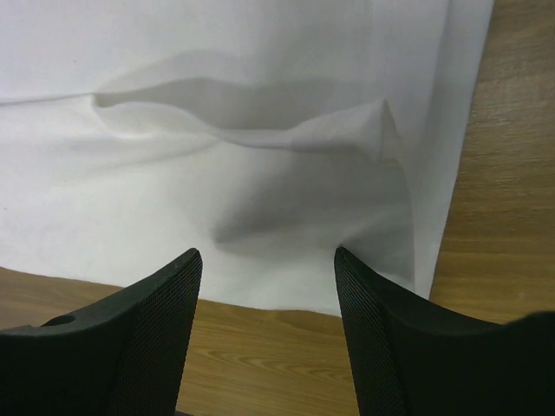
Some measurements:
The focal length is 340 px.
Which of the two, pixel x=513, y=157 or pixel x=538, y=37, is further from the camera?
Pixel x=513, y=157 is further.
Calculate the distance from pixel x=277, y=362 to pixel x=538, y=37.
I get 25 cm.
Report the depth value at pixel x=307, y=260.
Its depth is about 17 cm.
How far does the camera sit from pixel x=334, y=230?
I'd estimate 16 cm.
What's the camera-distance offset of pixel x=277, y=362 beyond pixel x=410, y=168?
It's 14 cm farther away.
